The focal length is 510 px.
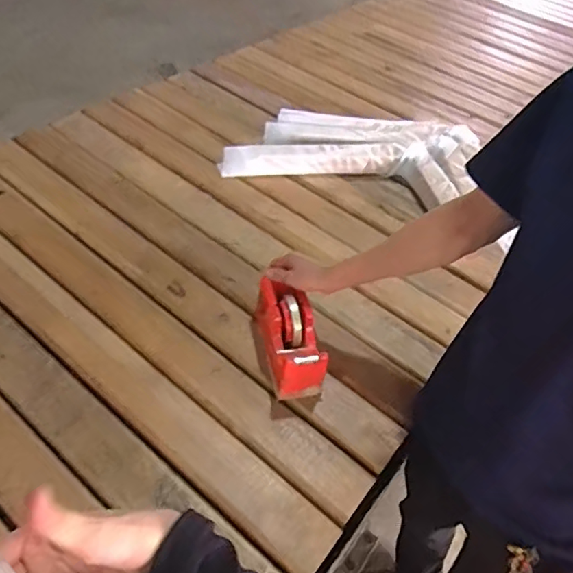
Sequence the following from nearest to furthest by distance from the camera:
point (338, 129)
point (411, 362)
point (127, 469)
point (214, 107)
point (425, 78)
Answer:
point (127, 469)
point (411, 362)
point (338, 129)
point (214, 107)
point (425, 78)

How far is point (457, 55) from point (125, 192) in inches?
74.85

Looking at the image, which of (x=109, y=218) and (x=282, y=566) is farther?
(x=109, y=218)

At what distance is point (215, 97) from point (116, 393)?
1180 millimetres

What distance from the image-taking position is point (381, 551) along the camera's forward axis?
126.7 cm

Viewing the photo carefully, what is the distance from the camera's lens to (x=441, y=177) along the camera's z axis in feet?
4.251

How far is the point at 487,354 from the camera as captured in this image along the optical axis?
0.679 meters

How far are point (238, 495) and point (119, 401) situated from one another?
24.8 cm

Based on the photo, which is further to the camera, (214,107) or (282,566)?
(214,107)

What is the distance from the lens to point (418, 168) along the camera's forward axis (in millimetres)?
1314

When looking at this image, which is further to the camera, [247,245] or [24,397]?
[247,245]

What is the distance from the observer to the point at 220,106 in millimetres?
1705

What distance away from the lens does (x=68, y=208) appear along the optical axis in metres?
1.125

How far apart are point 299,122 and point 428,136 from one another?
36.4cm

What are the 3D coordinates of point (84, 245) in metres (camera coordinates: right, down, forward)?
(-0.425, -0.087, 1.075)

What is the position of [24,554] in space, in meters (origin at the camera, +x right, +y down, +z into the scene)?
(-0.176, 0.180, 0.342)

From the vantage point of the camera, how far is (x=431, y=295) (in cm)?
107.3

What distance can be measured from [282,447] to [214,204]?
65.3 cm

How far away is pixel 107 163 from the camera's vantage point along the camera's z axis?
1337mm

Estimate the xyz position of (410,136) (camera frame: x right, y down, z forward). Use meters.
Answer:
(0.349, -0.420, 1.433)

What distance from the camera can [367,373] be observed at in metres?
0.936

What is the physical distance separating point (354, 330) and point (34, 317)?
604 millimetres

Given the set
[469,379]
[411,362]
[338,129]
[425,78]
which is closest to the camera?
[469,379]
